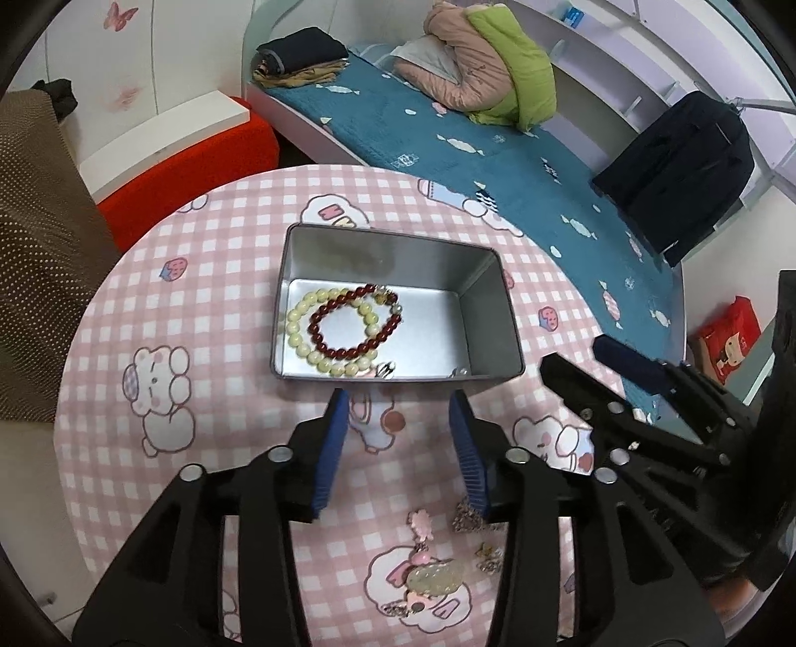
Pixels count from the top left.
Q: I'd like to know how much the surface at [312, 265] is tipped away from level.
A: ~89°
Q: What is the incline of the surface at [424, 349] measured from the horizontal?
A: ~1°
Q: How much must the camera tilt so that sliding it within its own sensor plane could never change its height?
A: ~29°
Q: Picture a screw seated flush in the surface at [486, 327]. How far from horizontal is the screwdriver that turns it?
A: ~1°
